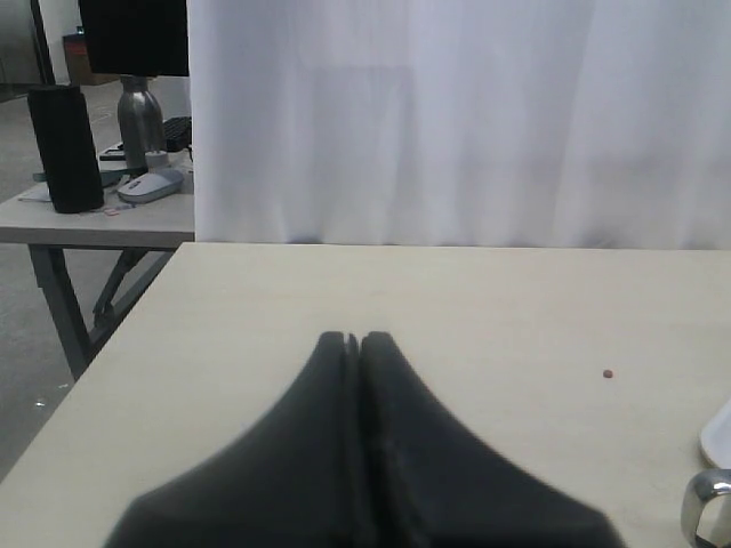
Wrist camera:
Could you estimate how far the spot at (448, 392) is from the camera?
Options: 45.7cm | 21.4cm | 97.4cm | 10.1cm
45.7cm

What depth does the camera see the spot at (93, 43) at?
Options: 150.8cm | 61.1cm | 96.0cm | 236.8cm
96.0cm

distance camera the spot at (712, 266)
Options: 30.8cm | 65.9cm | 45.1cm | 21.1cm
65.9cm

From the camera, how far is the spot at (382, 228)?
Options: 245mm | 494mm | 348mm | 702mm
702mm

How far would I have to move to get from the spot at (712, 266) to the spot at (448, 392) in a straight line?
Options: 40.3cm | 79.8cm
40.3cm

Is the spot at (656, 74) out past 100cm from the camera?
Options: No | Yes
No

